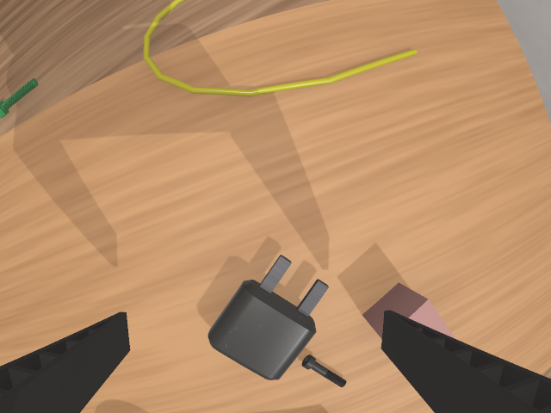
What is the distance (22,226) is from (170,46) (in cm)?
13.8

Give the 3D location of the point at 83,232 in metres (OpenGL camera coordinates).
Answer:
(-0.105, -0.015, -0.164)

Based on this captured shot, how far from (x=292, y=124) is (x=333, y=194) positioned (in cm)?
4.2

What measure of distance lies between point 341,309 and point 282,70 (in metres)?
0.131

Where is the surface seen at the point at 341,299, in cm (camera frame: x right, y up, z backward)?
(3.5, -4.9, -17.2)

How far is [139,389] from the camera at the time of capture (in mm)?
166

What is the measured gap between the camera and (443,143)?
174 mm

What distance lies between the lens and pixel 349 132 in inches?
6.74

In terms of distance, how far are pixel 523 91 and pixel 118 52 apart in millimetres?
261

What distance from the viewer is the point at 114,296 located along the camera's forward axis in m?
0.165

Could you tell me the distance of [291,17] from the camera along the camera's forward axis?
16.9cm

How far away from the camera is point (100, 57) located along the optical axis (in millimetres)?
164

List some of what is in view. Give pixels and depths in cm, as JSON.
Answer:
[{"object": "bolt", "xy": [322, 371], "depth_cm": 16.5}, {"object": "plug", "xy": [266, 324], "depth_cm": 14.8}]

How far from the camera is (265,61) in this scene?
16.9 centimetres

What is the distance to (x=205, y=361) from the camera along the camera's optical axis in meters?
0.168
